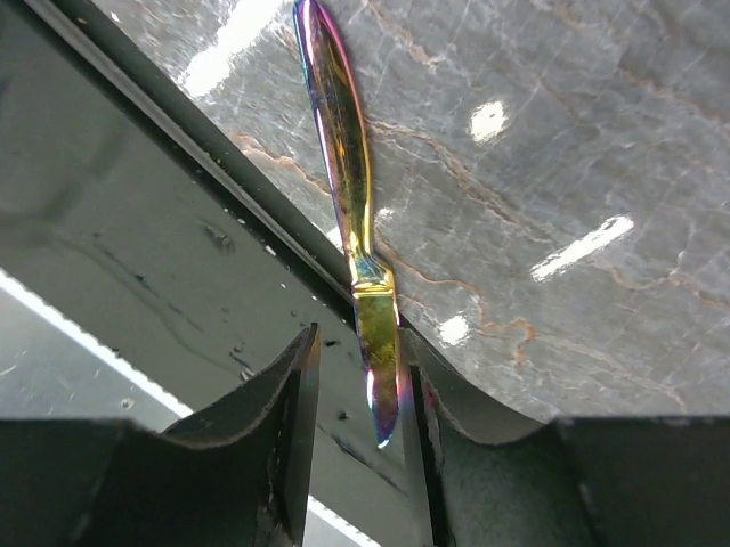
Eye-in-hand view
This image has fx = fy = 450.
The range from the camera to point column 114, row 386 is twenty-five centimetres.
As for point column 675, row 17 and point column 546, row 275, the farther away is point column 546, row 275.
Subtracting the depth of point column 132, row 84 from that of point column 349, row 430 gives eight centimetres.
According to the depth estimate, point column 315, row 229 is nineteen centimetres from the camera.
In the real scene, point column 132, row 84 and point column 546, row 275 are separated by eighteen centimetres, point to point.
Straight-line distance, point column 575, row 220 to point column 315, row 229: ten centimetres.
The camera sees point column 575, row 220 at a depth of seventeen centimetres.
